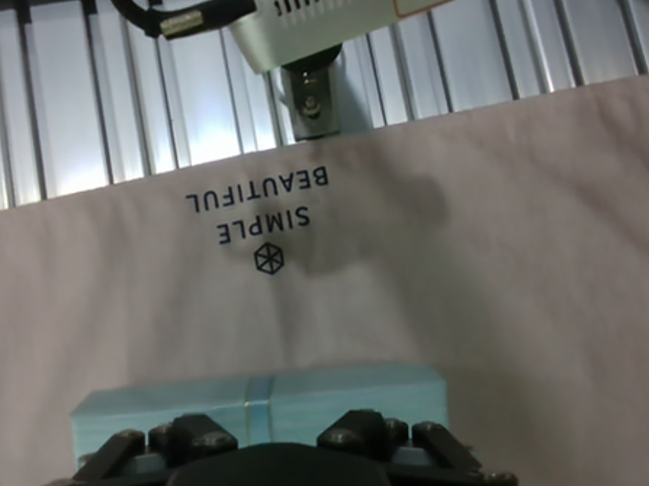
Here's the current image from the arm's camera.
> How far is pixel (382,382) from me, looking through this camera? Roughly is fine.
about 278 mm
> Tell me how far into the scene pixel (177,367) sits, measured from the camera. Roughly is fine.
about 362 mm
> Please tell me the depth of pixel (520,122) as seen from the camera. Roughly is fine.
about 392 mm
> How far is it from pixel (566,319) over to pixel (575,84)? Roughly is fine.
about 141 mm
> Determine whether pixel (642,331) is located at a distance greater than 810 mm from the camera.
no
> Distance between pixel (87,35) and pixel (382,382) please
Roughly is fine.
about 274 mm
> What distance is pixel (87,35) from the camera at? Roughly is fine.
about 392 mm
